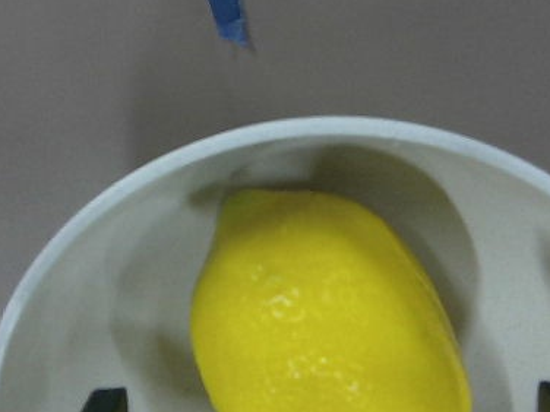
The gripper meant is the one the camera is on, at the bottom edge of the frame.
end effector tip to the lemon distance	2.2 cm.
